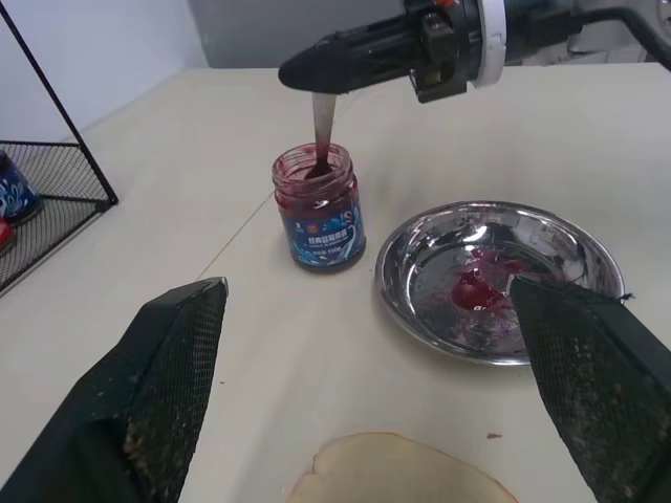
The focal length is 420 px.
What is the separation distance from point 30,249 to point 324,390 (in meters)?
0.331

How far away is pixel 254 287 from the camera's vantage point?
12.24 inches

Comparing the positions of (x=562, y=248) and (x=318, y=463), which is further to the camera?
(x=562, y=248)

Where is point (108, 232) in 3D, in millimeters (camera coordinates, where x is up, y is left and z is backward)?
(22, 217, -400)

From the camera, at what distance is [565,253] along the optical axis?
0.879 ft

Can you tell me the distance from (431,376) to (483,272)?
8.4 cm

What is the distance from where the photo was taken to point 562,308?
7.9cm

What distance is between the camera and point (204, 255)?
350 mm

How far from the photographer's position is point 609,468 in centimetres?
6.7

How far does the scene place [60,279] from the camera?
1.168 ft

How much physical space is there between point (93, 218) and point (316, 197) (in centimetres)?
28.0

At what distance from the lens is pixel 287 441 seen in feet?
0.716

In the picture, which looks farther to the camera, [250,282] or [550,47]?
[250,282]

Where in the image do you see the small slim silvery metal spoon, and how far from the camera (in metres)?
(321,124), 0.268 metres

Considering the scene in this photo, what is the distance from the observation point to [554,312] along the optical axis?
8.2 cm

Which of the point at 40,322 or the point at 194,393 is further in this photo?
the point at 40,322

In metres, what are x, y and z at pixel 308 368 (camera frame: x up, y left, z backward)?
(-0.068, 0.015, -0.251)

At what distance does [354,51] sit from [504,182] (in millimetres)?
197
